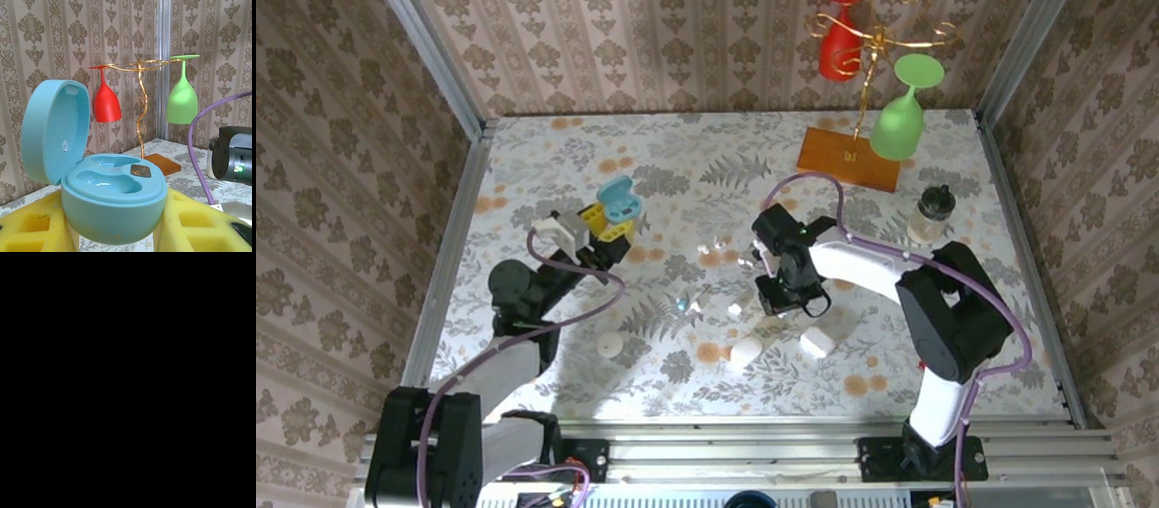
Distance (point [120, 20], point [67, 234]) (centimeters): 76.4
foreground pick, point [223, 58] vs point [67, 234]: point [67, 234]
lens-to-point [121, 121] distance (centimeters): 80.1
